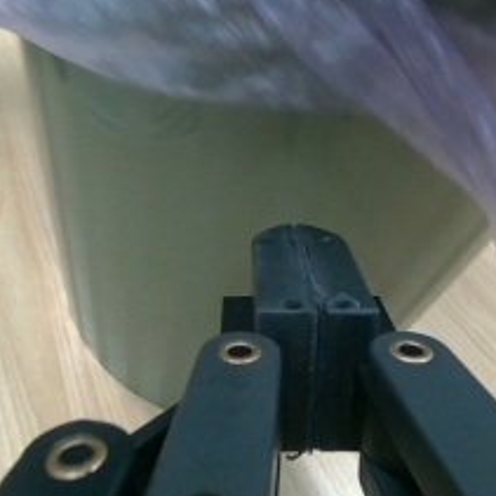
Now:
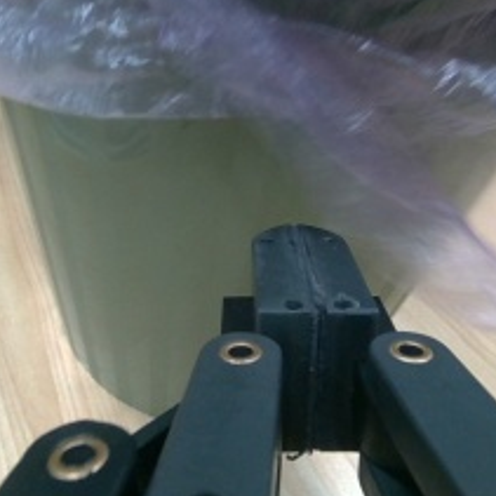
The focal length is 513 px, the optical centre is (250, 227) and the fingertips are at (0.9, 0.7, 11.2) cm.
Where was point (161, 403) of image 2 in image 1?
[170, 394]
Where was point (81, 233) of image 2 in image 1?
[107, 218]
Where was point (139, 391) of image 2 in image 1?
[149, 381]
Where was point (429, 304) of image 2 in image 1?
[442, 307]
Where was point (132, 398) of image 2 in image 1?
[141, 388]
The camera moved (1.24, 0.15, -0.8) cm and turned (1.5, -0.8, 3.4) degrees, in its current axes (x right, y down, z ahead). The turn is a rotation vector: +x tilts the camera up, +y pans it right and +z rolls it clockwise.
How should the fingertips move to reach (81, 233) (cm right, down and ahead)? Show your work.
In image 1: (107, 218)
Lens distortion: small
Corrected for the turn = (107, 218) rotated by (-1.5, 0.8, -3.4) degrees = (115, 240)
Disparity in x = 115 − 81 = 34 px
Pixels from centre = 115 − 250 = -135 px
Depth = (focal length × move right − pixels from centre × move ahead) ÷ disparity = (513 × 1.24 − (-135) × (-0.8)) ÷ 34 = (636.12 − 108) ÷ 34 = 528.12 ÷ 34 = 15.5 cm
Right of the camera = (x − centre x) × depth ÷ focal length = (81 − 250) × 15.5 ÷ 513 = -5.1 cm
Down from the camera = (y − centre y) × depth ÷ focal length = (233 − 227) × 15.5 ÷ 513 = 0.2 cm
From the fingertips = (right, down, depth) − fingertips = (-5.1, 0.2, 15.5) − (0.9, 0.7, 11.2) = (-6.0, -0.5, 4.3) cm
Between the fingers? no
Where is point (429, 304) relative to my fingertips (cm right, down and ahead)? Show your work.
In image 1: (442, 307)
Lens distortion: small
Corrected for the turn = (442, 307) rotated by (-1.5, 0.8, -3.4) degrees = (456, 309)
Disparity in x = 456 − 429 = 27 px
Pixels from centre = 456 − 250 = 206 px
Depth = (focal length × move right − pixels from centre × move ahead) ÷ disparity = (513 × 1.24 − 206 × (-0.8)) ÷ 27 = (636.12 − (-164.8)) ÷ 27 = 800.92 ÷ 27 = 29.7 cm
Right of the camera = (x − centre x) × depth ÷ focal length = (429 − 250) × 29.7 ÷ 513 = 10.4 cm
Down from the camera = (y − centre y) × depth ÷ focal length = (304 − 227) × 29.7 ÷ 513 = 4.5 cm
From the fingertips = (right, down, depth) − fingertips = (10.4, 4.5, 29.7) − (0.9, 0.7, 11.2) = (9.5, 3.8, 18.5) cm
Between the fingers? no
